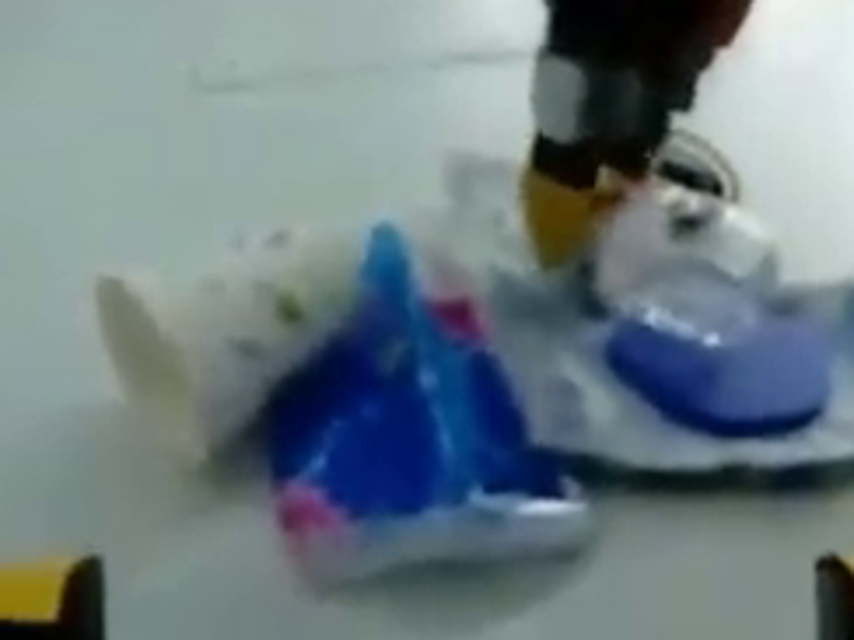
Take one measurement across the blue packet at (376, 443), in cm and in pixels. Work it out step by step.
Actual size ≈ 9.2 cm
Opposite edges: (277, 499), (503, 373)
Size in the image = √((503 − 277)² + (499 − 373)²) = 259 px
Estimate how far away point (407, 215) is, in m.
0.397
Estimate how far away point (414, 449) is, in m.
0.232
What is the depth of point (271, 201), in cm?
39.5
